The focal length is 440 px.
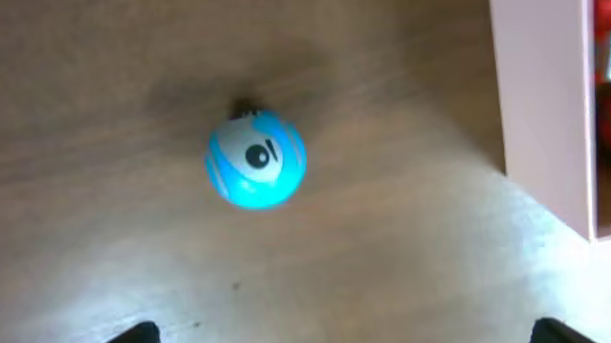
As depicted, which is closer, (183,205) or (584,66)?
(584,66)

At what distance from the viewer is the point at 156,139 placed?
0.30 metres

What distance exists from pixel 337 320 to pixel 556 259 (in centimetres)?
18.7

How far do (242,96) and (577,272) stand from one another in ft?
1.00

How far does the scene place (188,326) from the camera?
1.159 feet

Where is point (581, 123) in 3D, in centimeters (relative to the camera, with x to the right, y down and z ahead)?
(13.1, -2.3, 19.5)

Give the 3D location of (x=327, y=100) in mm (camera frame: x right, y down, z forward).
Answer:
(16, -47, 294)

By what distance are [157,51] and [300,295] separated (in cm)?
20.1

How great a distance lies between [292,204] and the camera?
319 mm

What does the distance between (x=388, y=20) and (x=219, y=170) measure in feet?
0.46

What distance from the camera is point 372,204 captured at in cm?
32.0

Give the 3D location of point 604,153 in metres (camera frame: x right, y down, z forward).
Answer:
(0.213, -0.013, 0.290)

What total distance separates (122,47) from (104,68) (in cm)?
1.7

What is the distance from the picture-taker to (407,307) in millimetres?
351

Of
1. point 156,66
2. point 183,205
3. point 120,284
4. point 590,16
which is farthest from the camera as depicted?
point 120,284

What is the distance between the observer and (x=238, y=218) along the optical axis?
0.32m

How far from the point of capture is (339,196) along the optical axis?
1.040 feet

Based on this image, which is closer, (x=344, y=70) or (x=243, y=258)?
(x=344, y=70)

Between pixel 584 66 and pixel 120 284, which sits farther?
pixel 120 284

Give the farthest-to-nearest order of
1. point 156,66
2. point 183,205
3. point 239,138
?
point 183,205
point 156,66
point 239,138

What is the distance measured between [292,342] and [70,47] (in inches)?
10.40

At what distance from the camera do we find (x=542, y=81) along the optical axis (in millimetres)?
221

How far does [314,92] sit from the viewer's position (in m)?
0.29
